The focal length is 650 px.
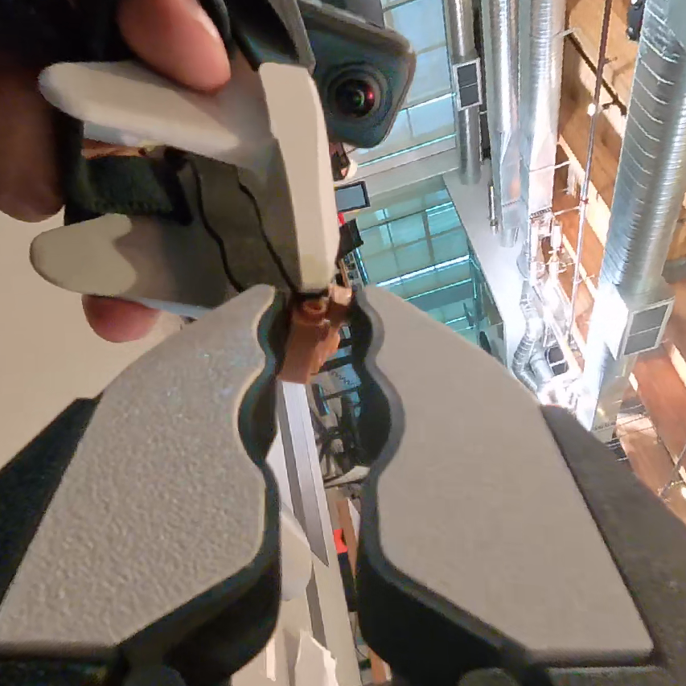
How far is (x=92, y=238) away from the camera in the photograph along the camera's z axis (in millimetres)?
168

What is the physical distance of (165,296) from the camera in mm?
163

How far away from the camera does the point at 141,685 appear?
0.193 ft

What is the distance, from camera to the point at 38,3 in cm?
15.3

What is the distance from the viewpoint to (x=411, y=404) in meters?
0.096

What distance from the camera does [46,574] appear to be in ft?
0.224

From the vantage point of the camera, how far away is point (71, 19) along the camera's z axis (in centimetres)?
15.5

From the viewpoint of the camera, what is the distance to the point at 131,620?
2.53 inches
